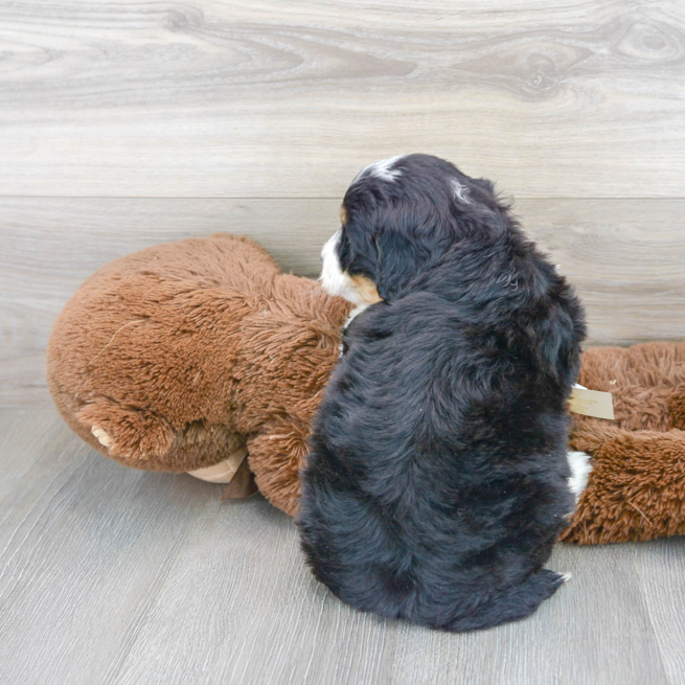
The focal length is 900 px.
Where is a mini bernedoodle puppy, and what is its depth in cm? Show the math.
Location: (440, 406)
Opposite edges: (440, 159), (440, 628)
Size in pixels = 628 - 159 = 469 px
Physical size ≈ 26.3 cm
Depth = focal length * physical size / size in pixels = 900 * 26.3 / 469 = 50.5 cm
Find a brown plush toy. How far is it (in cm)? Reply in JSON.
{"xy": [279, 348], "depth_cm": 59.2}
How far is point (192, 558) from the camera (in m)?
0.60
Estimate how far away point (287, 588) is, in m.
0.57
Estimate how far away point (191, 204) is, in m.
0.69
